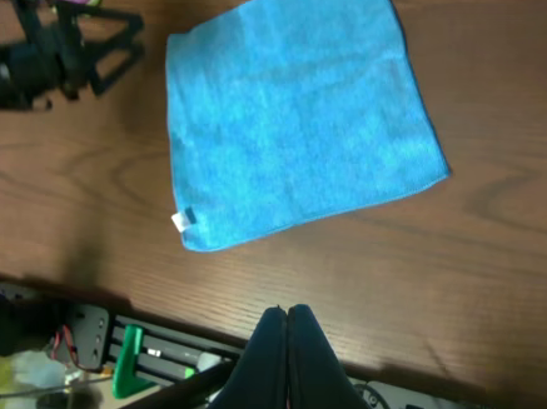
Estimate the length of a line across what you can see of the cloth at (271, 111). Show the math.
Physical span ≈ 29.9 cm
Edges: (170, 145), (409, 65)
Span in the image = √((409 − 170)² + (145 − 65)²) = 252 px
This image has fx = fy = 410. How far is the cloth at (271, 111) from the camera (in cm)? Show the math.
Depth = focal length × physical span / span in the image = 410 × 29.9 / 252 = 48.6 cm
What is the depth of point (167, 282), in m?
0.487
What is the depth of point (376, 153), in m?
0.422
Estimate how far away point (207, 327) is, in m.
0.458
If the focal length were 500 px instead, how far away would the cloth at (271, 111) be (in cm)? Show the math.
Depth = focal length × physical span / span in the image = 500 × 29.9 / 252 = 59.3 cm
